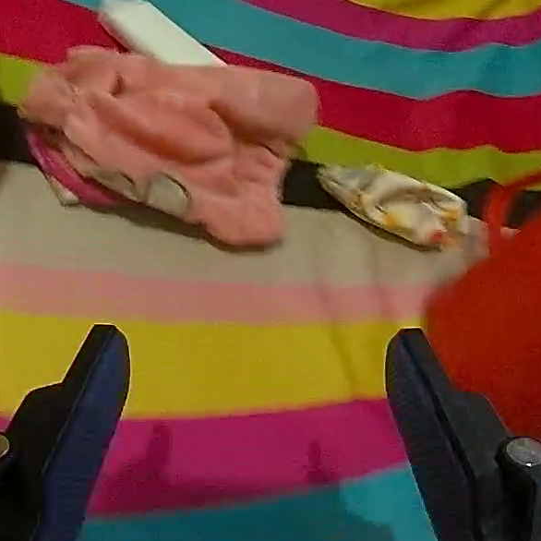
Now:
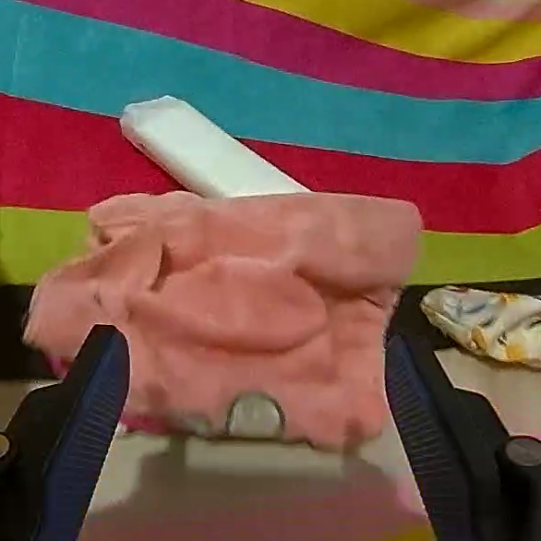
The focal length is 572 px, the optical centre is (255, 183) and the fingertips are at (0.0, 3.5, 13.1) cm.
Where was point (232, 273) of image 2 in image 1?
[164, 98]
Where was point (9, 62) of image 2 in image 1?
out of view
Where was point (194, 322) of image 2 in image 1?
[131, 117]
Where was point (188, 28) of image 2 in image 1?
out of view
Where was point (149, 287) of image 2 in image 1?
[103, 93]
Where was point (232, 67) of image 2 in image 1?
out of view
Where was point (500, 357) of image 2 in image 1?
[380, 224]
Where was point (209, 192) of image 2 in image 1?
[158, 59]
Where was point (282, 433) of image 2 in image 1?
[187, 213]
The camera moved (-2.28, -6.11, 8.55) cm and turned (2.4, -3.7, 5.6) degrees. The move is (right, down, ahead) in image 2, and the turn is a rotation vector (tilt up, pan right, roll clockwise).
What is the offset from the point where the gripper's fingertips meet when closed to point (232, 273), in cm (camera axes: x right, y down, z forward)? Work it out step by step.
Same point in image 1: (164, 98)
Lens distortion: small
Without the rotation = (164, 98) rotated by (-2.4, 3.7, -5.6) degrees = (195, 130)
Shift in y = 130 - 273 = -143 px
Pixels from centre = 130 - 183 = -53 px
Depth = (focal length * move down - pixels from centre * move ahead) / shift = (572 * (-6.11) - (-53) * 8.55) / (-143) = (-3494.92 - (-453.15)) / (-143) = -3041.77 / (-143) = 21.3 cm
Right of the camera = (x - centre x) * depth / focal length = (232 - 255) * 21.3 / 572 = -0.9 cm
Down from the camera = (y - centre y) * depth / focal length = (273 - 183) * 21.3 / 572 = 3.4 cm
From the fingertips = (right, down, depth) - fingertips = (-0.9, 3.4, 21.3) - (0.0, 3.5, 13.1) = (-0.9, -0.1, 8.2) cm
Between the fingers? no
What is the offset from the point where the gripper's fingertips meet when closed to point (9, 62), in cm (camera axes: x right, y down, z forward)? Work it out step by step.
Same point in image 1: out of view, so can't triangulate
Estimated depth ~ 28.5 cm
Right of the camera ~ -13.3 cm
Down from the camera ~ -6.6 cm
From the fingertips = (right, down, depth) - fingertips = (-13.3, -6.6, 28.5) - (0.0, 3.5, 13.1) = (-13.3, -10.1, 15.4) cm
Between the fingers? no
